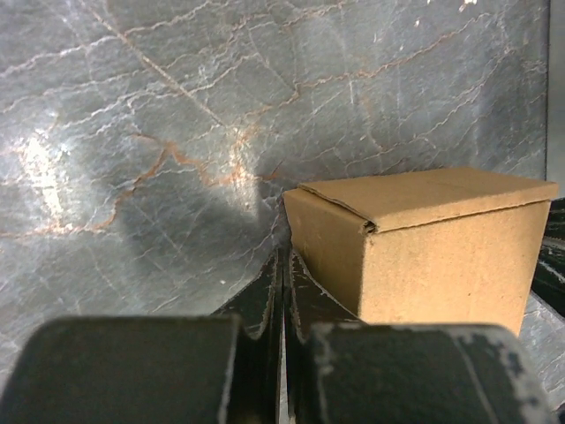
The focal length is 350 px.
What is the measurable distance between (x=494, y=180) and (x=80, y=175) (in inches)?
6.16

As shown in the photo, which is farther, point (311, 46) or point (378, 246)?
point (311, 46)

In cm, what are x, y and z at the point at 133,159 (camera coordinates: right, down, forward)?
(-5.3, -1.8, 11.8)

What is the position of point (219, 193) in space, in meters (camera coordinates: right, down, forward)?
(-0.026, -0.008, 0.133)

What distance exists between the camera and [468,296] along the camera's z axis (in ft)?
0.430

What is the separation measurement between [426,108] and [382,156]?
3.2 centimetres

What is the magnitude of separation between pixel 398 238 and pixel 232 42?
0.285 feet

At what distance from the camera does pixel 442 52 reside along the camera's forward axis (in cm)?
15.8

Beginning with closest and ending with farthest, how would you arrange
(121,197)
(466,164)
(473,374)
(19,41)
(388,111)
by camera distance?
(473,374), (19,41), (121,197), (388,111), (466,164)

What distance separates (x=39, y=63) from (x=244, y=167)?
7.1cm

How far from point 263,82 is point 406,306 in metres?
0.095

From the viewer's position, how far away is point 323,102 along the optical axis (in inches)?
5.53

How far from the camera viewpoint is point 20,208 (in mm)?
109

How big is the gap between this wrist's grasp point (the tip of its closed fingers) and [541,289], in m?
0.128

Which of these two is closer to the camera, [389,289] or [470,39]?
[389,289]

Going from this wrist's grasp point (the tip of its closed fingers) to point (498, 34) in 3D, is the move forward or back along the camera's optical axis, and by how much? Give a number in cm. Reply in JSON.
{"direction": "forward", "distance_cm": 1.9}

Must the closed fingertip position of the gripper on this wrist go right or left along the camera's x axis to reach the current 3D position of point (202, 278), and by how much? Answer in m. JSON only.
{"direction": "left", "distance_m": 0.032}

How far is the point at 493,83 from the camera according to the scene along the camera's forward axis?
17.6cm

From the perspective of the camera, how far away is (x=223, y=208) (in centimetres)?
13.6

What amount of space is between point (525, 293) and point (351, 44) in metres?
0.129

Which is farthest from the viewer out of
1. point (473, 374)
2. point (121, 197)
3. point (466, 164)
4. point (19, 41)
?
point (466, 164)

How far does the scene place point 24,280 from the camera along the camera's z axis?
115 millimetres

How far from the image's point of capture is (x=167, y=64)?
0.373 ft

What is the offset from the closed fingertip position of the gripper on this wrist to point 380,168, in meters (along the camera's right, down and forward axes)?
(0.046, -0.040, 0.013)

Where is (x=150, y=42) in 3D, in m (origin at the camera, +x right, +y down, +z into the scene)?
(-0.044, -0.054, 0.110)

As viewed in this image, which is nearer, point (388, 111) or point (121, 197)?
point (121, 197)

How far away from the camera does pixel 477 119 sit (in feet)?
0.585
